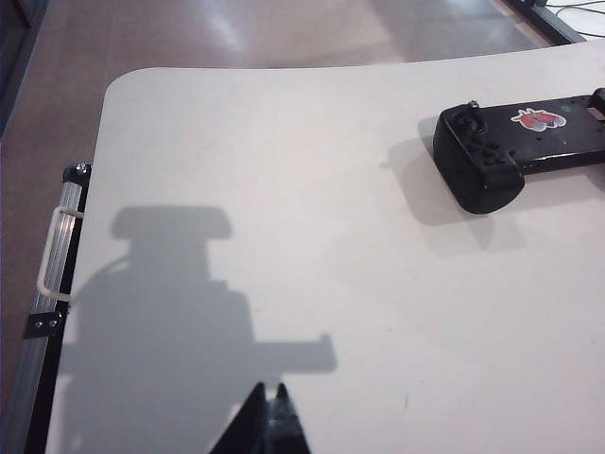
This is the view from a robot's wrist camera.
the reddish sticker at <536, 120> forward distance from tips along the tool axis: 0.341m
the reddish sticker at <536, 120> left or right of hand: Right
